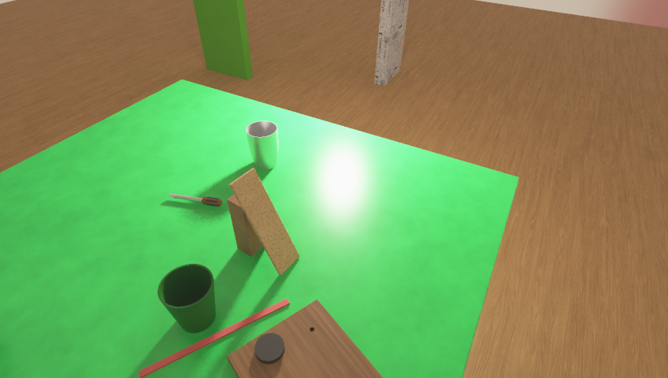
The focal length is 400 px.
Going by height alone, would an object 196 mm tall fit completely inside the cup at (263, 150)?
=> no
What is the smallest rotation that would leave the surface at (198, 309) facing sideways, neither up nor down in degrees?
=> 8
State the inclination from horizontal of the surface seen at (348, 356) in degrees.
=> 0
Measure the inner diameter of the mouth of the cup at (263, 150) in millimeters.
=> 66
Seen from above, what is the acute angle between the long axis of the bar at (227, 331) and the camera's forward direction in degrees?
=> 58
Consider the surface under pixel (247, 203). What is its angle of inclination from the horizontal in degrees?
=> 62
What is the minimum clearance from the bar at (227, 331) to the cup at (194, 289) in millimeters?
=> 16
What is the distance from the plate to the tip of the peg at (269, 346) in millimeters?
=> 9
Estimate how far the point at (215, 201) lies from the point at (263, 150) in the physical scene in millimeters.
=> 156
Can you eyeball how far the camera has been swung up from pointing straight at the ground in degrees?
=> 50
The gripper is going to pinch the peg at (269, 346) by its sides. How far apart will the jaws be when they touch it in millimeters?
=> 42
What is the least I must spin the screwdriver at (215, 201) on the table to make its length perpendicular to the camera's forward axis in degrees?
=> 11
